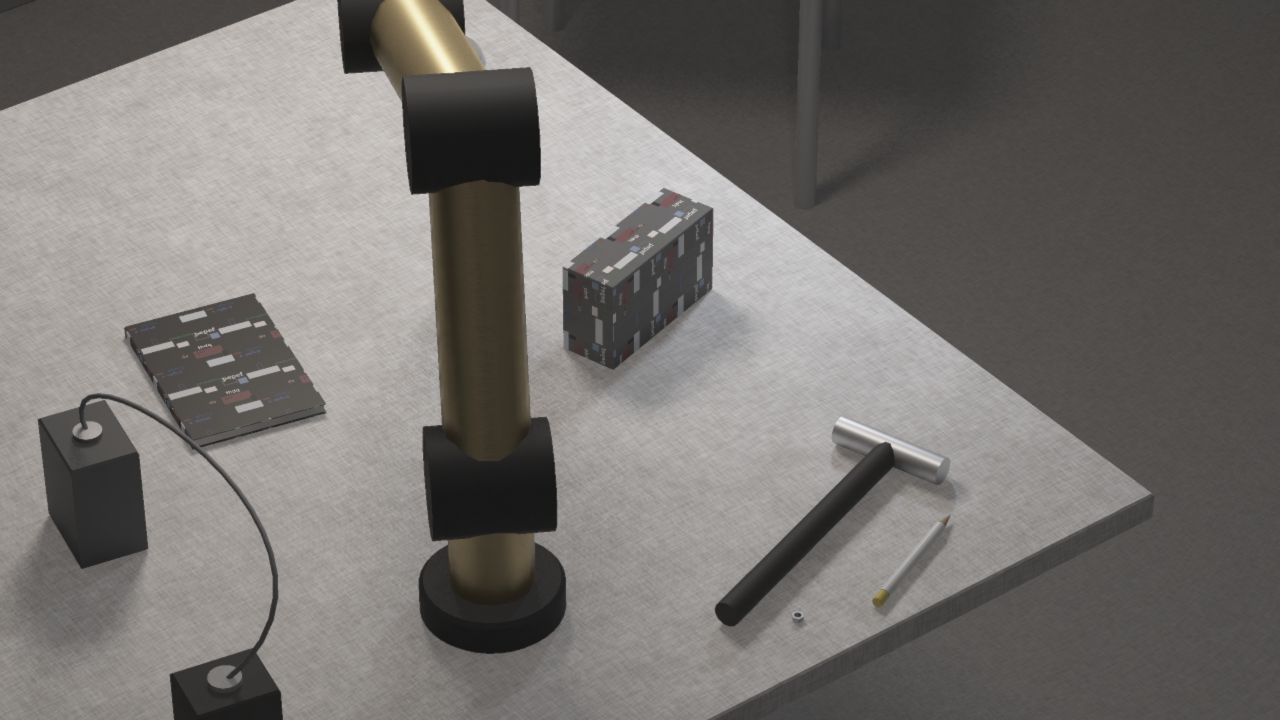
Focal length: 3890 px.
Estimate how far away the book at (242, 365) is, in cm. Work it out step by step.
Physical size ~ 13.3 cm
Endpoints: (156, 388), (291, 352)
Apparent size = sqrt((291 - 156)**2 + (388 - 352)**2) = 140 px
Depth = focal length * physical size / apparent size = 3890 * 13.3 / 140 = 369.6 cm
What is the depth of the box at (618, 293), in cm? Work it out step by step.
Physical size ~ 18.8 cm
Endpoints: (563, 339), (713, 215)
Apparent size = sqrt((713 - 563)**2 + (339 - 215)**2) = 195 px
Depth = focal length * physical size / apparent size = 3890 * 18.8 / 195 = 375.0 cm
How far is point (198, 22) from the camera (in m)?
5.337
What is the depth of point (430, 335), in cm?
370.2
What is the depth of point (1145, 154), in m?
5.081
